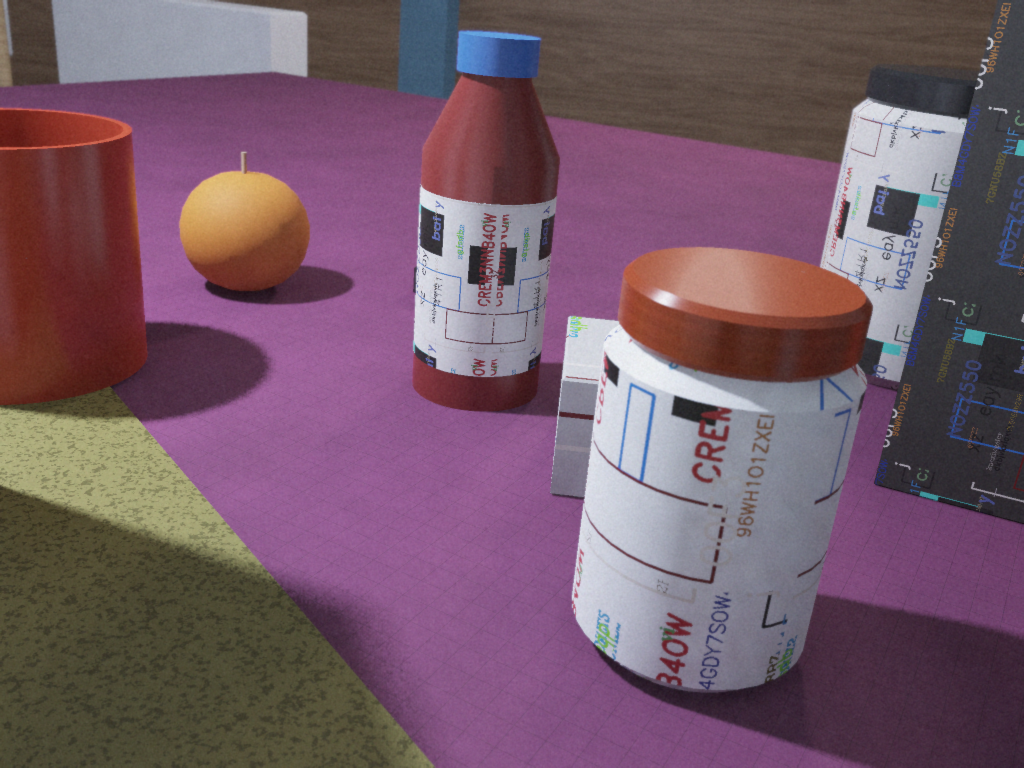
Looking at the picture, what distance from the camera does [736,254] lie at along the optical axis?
248 mm

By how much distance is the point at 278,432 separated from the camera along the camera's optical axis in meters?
0.356

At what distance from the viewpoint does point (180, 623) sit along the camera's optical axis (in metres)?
0.250

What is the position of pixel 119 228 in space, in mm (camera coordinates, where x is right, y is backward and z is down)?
(-146, -364, -58)

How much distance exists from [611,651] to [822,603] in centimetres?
7.7

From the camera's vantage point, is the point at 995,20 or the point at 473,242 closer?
the point at 995,20

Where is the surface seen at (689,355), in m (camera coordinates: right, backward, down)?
(0.038, -0.210, -0.006)

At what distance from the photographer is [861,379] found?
0.225 metres

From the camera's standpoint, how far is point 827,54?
9.216 ft

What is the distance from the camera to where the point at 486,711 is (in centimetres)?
23.2

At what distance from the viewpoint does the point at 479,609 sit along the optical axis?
26.8 centimetres

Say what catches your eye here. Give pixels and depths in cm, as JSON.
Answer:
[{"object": "bottle", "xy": [485, 231], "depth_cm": 35.8}]

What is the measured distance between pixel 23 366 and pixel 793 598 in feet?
0.908

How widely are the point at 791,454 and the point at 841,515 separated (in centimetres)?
13.5

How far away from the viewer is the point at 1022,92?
0.296 m

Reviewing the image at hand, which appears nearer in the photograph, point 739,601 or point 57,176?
point 739,601

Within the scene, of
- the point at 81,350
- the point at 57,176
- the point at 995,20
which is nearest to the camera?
the point at 995,20

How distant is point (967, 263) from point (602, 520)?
166 millimetres
